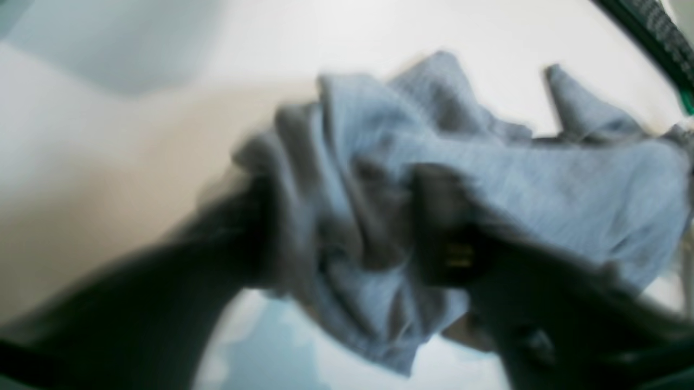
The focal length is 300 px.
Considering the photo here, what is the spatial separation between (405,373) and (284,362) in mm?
76

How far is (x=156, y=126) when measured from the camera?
0.527 ft

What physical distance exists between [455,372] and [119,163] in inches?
9.56

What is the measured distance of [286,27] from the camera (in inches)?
7.70

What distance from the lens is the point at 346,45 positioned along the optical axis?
0.685 ft

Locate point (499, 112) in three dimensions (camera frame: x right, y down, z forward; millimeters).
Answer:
(125, -73, 250)

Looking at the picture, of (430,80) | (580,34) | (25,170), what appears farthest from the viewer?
(580,34)

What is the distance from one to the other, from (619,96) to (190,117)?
0.416 metres

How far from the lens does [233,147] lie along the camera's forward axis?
0.172m

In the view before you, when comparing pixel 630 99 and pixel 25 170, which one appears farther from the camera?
pixel 630 99

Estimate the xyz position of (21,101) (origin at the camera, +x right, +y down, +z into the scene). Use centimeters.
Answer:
(-16.5, -4.8, 14.2)

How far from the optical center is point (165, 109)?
0.164 m

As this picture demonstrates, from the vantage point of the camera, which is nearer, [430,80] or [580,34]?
[430,80]

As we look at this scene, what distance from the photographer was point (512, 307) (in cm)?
7.1

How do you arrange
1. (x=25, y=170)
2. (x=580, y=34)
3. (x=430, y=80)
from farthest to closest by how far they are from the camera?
(x=580, y=34), (x=430, y=80), (x=25, y=170)

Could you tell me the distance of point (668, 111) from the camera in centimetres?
35.5

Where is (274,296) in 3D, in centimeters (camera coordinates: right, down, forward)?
(-4.4, 5.5, 16.6)

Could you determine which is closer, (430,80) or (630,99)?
(430,80)

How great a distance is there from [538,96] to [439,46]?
110 millimetres

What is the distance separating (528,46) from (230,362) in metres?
0.349

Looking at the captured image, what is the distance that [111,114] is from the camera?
155mm

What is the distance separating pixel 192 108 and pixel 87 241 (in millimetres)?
86

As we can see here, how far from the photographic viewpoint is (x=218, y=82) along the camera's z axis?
175mm
